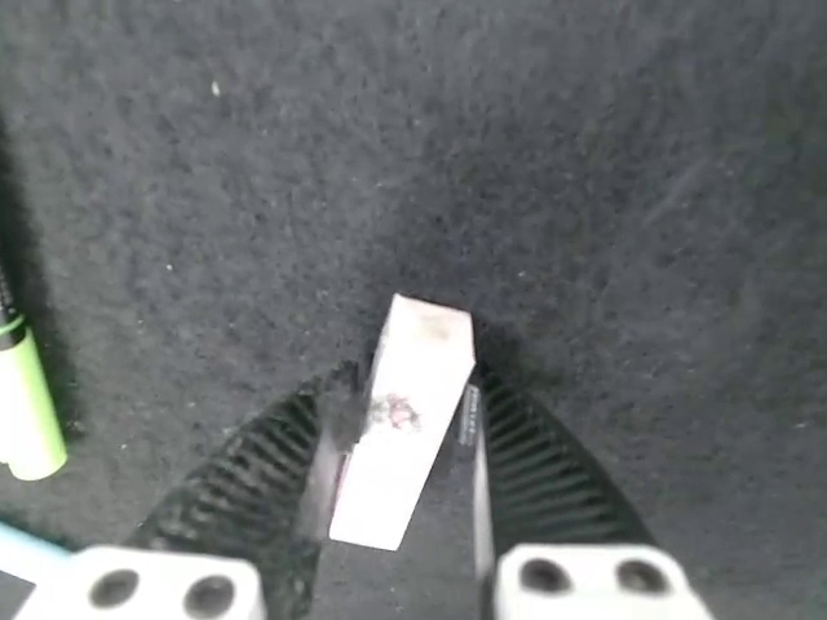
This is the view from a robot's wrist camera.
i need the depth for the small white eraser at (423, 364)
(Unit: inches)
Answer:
Around 4in.
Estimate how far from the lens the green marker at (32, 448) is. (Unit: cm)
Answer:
Depth: 14cm.
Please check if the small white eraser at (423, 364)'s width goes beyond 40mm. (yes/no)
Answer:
no
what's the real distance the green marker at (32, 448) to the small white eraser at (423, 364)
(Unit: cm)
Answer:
About 10cm apart.
